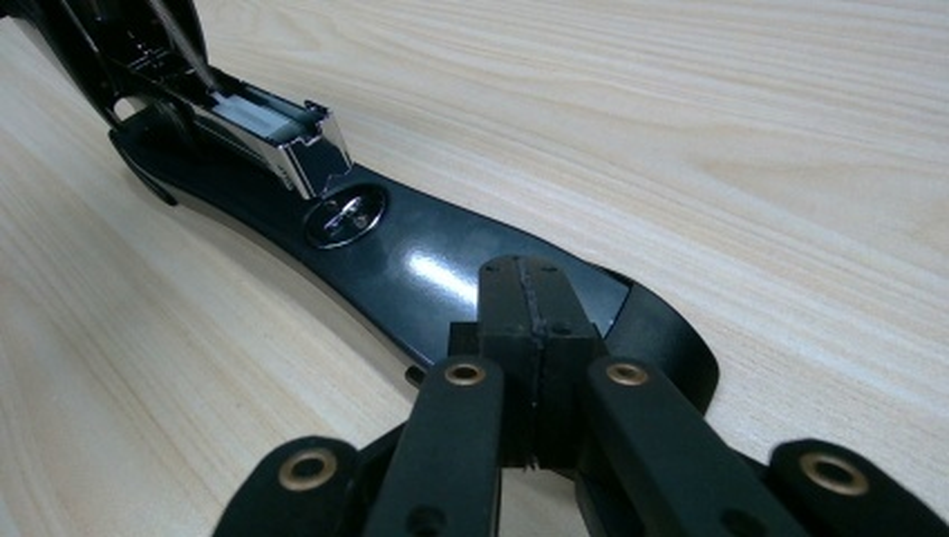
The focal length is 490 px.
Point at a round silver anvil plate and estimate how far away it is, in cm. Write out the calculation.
Location: (345, 213)
Opposite edges: (305, 236), (386, 196)
Size in the image = √((386 - 305)² + (236 - 196)²) = 90 px
Physical size ≈ 2.6 cm
Distance from the camera = focal length · physical size / size in the image = 490 · 2.6 / 90 = 14.2 cm
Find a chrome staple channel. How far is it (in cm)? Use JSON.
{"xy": [274, 135], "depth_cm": 12.9}
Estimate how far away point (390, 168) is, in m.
0.18
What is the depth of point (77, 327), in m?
0.16
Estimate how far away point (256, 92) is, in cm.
14.6
